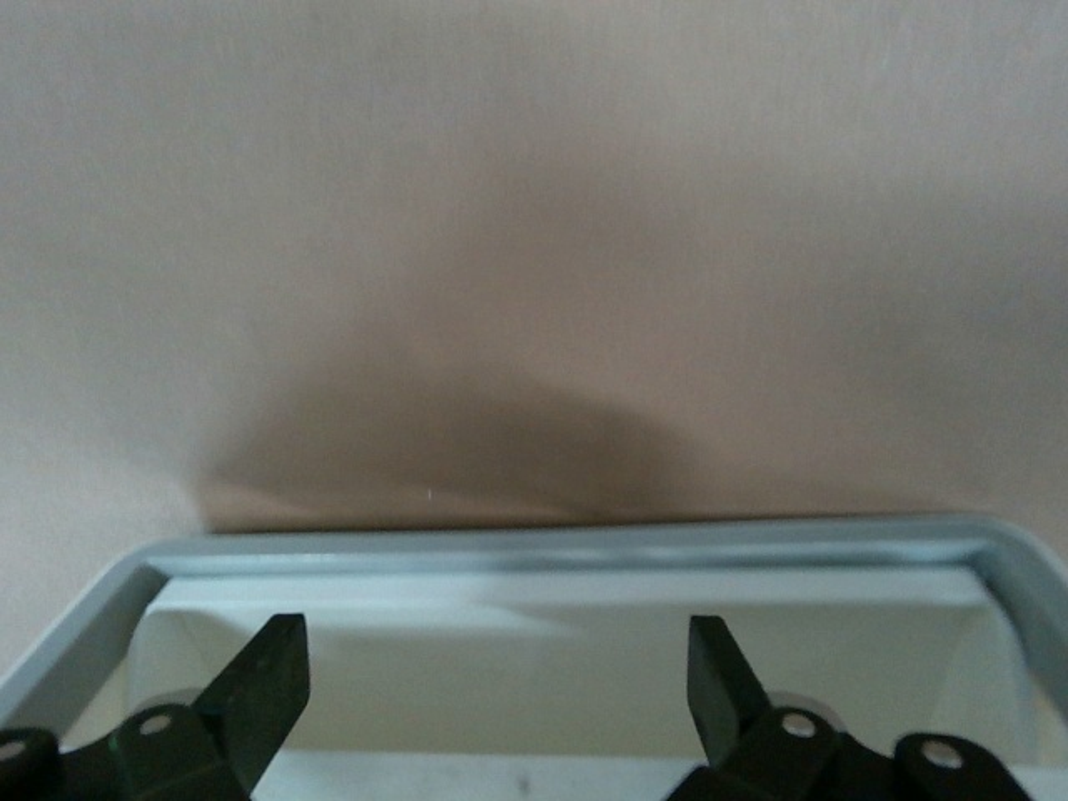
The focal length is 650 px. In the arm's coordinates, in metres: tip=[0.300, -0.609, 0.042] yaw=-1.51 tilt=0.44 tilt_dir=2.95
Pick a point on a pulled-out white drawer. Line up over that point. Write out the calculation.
Pulled-out white drawer: at (566, 549)
Where the gripper would land: (498, 652)
Gap right in the image ≈ 0.014 m
Gap up in the image ≈ 0.002 m
Image right, in the arm's axes = (cos(yaw), sin(yaw)) = (cos(-1.51), sin(-1.51)) = (0.061, -0.998)
Image up, in the arm's axes = (-sin(yaw), cos(yaw)) = (0.998, 0.061)
Move = gap right × image right + gap up × image up = 0.014 × (0.061, -0.998) + 0.002 × (0.998, 0.061) = (0.003, -0.014) m
Goal = tip + move = (0.300, -0.609) + (0.003, -0.014) = (0.303, -0.623) m
Distance to move = √(0.003² + (-0.014)²) = 0.014 m
Lined up before the move (within 0.02 m)? 0.014 < 0.02, so yes
